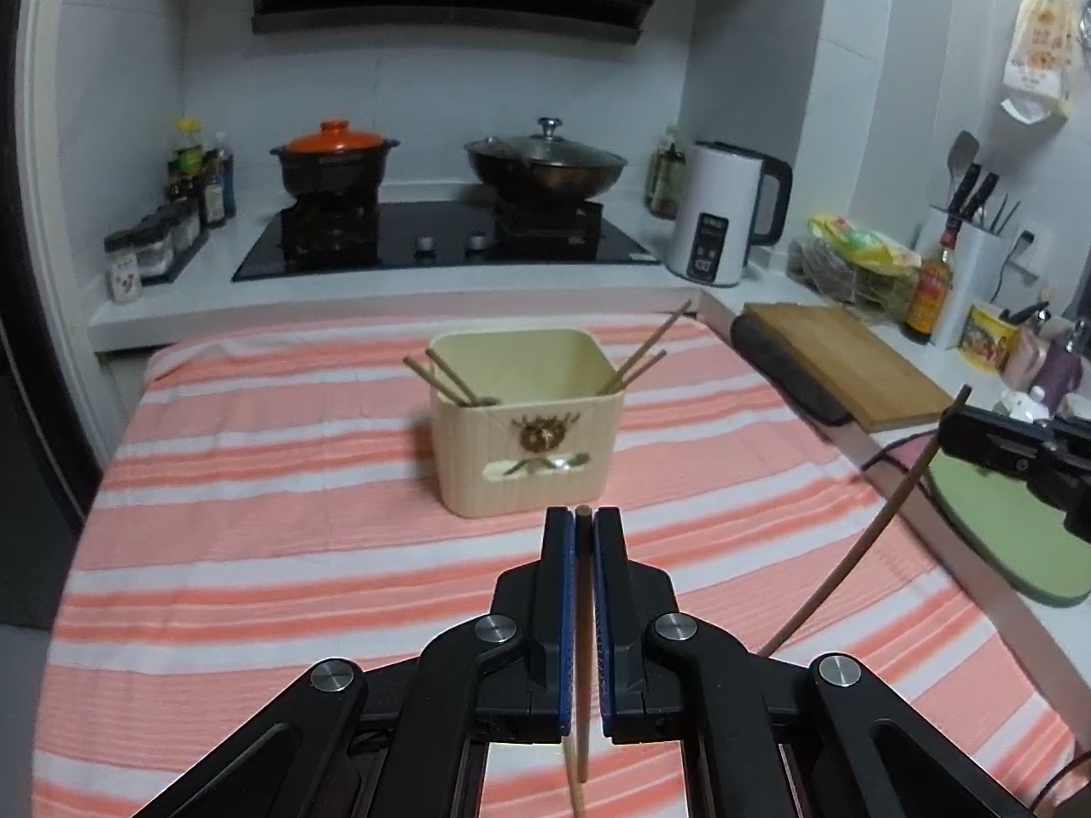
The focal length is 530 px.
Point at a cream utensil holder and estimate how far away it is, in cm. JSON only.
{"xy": [537, 450], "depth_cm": 43.9}
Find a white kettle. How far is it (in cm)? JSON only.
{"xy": [721, 219], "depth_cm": 82.3}
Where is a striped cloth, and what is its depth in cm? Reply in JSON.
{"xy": [271, 527], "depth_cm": 40.5}
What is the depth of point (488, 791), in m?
0.260
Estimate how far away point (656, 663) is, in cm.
7.6
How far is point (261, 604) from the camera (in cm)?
34.1
